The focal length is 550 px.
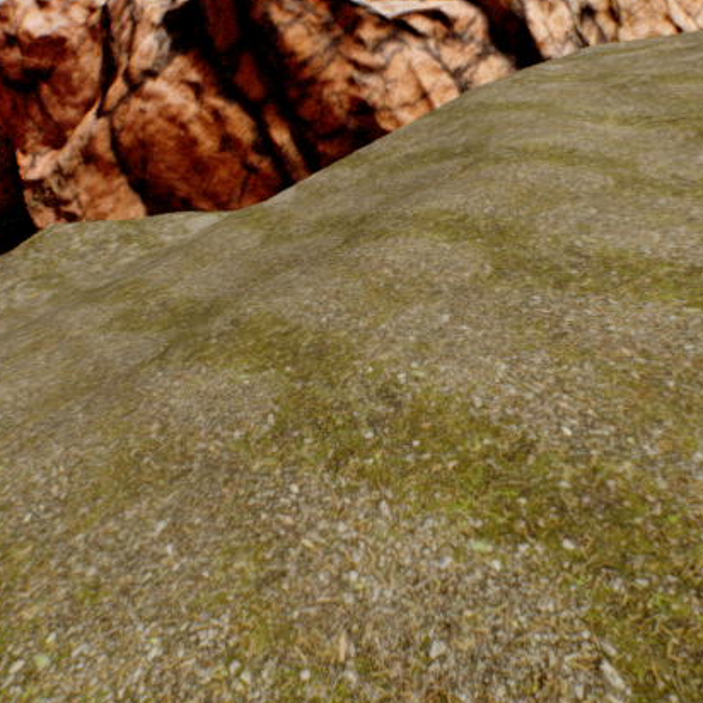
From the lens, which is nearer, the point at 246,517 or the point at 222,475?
the point at 246,517

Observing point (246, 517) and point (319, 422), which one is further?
point (319, 422)

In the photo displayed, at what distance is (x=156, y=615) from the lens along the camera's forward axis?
134 inches

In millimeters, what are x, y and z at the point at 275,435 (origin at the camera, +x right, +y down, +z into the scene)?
(-600, 646, 4621)

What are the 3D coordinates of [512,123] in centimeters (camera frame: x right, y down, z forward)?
(362, -512, 1143)

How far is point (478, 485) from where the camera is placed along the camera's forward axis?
3.63m

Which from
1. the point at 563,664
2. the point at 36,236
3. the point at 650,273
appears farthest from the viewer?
the point at 36,236

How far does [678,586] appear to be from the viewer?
270cm

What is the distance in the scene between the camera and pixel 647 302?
4959 mm

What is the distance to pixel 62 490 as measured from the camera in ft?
16.2

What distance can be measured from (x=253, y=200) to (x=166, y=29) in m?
7.24

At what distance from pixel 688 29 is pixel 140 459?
25901 millimetres

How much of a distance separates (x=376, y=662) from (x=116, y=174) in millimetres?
22557

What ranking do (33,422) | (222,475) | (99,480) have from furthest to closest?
(33,422) → (99,480) → (222,475)

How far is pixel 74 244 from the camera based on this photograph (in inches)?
822

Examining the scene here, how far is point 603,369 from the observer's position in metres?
4.31

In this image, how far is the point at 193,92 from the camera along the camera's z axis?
19.8 m

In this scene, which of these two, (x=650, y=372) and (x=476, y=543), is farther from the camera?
(x=650, y=372)

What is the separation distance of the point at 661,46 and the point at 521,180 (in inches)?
439

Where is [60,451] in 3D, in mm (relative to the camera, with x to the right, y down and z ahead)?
(-2755, 896, 5593)

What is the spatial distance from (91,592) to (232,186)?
1865 cm

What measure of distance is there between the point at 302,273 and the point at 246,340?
1876mm

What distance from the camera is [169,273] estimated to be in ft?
36.6
